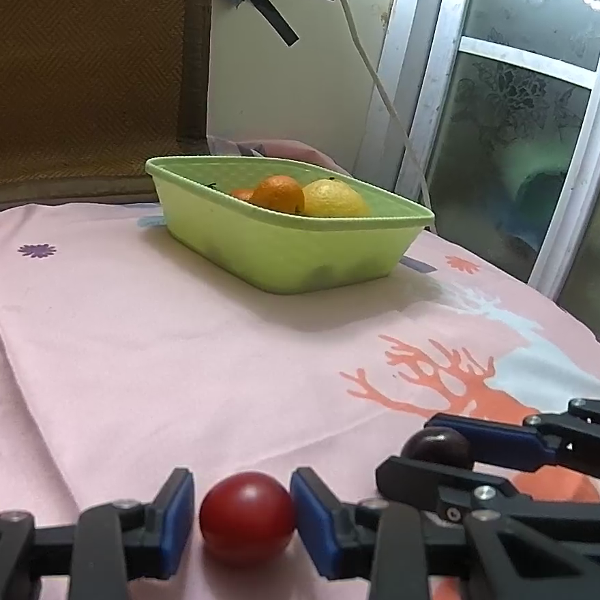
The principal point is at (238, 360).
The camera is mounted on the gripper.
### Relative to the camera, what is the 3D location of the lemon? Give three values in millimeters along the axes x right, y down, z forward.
(52, -107, 314)

